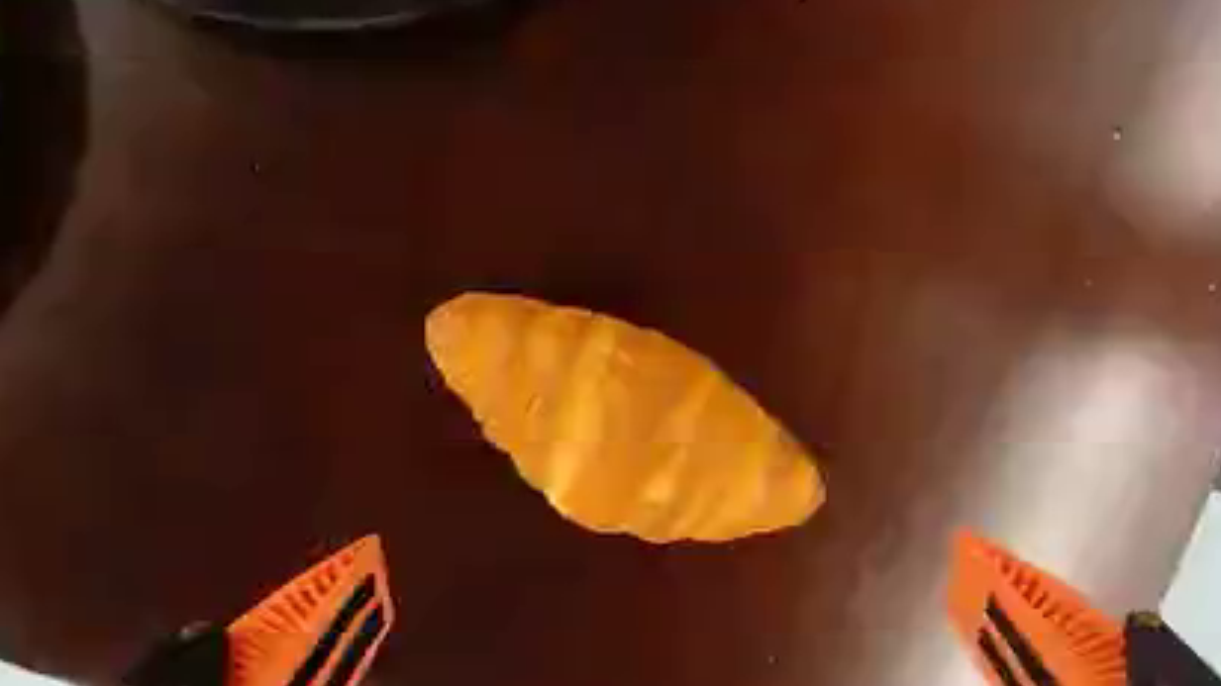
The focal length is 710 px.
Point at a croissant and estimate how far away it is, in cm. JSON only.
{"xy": [643, 443], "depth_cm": 21.4}
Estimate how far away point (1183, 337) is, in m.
0.275
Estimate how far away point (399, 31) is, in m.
0.238
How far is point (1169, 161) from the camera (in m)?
0.268
